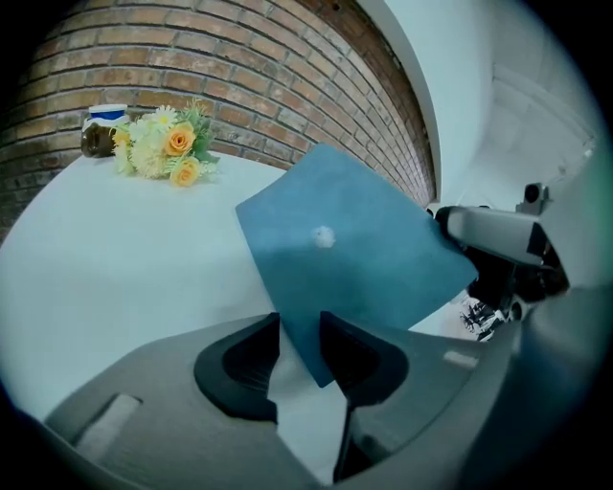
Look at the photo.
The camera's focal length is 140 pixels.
What is the direct line distance between the surface at (x=256, y=253) and the surface at (x=232, y=173) in millimeters? Tell me briefly.

210 mm or so.

Need depth of the surface at (x=170, y=197) from the camera. (in millimeters) Tell me briefly.

Roughly 137 mm from the viewpoint.

Checking: how far is the surface at (x=232, y=173) from my camera right now in millimeters? Tell me briefly.

258 mm or so.

